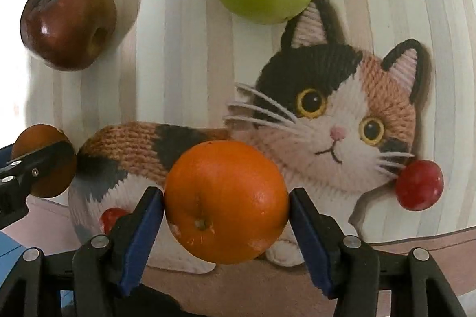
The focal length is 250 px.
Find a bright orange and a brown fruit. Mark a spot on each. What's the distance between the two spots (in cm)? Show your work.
Bright orange: pixel (227, 206), depth ≈ 9.5 cm
Brown fruit: pixel (69, 15), depth ≈ 10.7 cm
Offset across the image ≈ 12.5 cm
Depth offset = 10.7 - 9.5 = 1.2 cm
Straight-line distance = sqrt(offset across the image^2 + depth offset^2) = sqrt(12.5^2 + 1.2^2) = 12.6 cm
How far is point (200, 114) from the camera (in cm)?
14.7
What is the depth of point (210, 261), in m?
0.103
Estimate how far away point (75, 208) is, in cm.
18.3
